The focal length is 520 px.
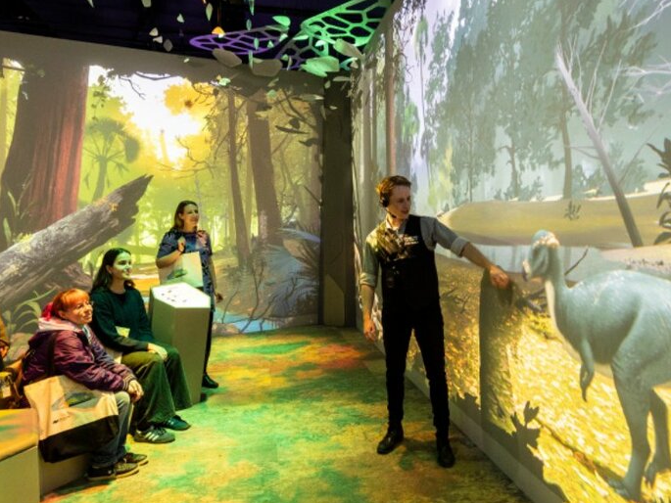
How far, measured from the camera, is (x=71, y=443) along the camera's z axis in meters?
2.38

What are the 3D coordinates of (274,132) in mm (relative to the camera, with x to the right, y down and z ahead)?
(-713, -1383, 5977)

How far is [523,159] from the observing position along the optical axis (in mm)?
2308

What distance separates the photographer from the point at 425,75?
3511 mm

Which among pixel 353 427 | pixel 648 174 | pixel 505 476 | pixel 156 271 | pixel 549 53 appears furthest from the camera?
pixel 156 271

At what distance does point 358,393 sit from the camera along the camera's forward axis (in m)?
3.85

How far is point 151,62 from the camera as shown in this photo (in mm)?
5361

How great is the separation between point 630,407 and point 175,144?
16.4 ft

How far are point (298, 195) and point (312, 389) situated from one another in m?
2.79

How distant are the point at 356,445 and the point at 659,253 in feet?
6.54

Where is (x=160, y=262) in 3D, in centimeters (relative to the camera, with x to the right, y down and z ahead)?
(-133, 8, 384)

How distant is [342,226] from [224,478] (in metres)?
3.89

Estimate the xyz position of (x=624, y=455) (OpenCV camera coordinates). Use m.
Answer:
(0.93, 0.66, 1.74)

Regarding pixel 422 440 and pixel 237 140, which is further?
pixel 237 140

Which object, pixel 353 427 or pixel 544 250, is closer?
pixel 544 250

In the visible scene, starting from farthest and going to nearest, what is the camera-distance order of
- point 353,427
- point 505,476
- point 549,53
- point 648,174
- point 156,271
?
point 156,271
point 353,427
point 505,476
point 549,53
point 648,174

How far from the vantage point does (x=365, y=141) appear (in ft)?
17.5

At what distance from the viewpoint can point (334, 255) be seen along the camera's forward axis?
6207 mm

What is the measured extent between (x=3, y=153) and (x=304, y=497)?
4524 mm

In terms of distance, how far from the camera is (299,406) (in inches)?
142

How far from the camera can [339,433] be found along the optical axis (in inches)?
125

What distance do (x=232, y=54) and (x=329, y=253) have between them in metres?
2.48

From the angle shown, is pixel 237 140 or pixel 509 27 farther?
pixel 237 140
